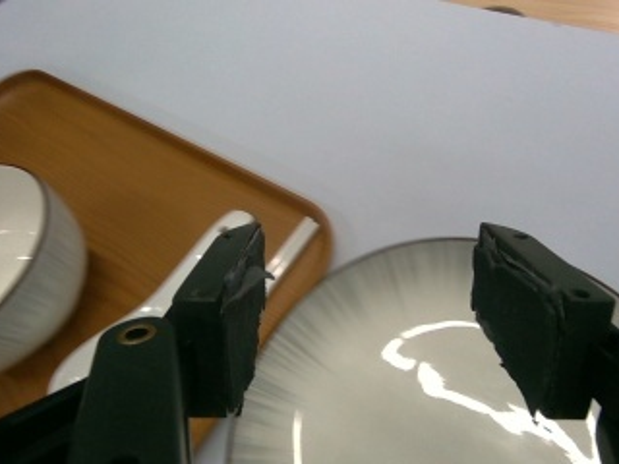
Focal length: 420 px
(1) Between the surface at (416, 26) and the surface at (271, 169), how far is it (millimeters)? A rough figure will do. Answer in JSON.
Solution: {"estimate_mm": 175}
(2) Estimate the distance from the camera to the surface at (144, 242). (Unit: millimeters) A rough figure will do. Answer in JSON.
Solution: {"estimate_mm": 272}
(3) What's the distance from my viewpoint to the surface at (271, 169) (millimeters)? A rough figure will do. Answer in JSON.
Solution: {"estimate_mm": 286}
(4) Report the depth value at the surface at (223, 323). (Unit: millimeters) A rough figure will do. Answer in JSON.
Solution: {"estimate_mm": 70}
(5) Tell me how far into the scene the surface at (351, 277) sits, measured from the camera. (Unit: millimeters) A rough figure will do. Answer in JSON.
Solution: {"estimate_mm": 200}
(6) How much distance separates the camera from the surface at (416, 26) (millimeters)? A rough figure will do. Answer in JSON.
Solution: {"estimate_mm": 336}
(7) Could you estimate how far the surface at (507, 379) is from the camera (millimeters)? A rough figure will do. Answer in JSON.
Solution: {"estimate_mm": 183}
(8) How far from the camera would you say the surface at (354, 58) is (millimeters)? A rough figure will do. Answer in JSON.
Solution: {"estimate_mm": 329}
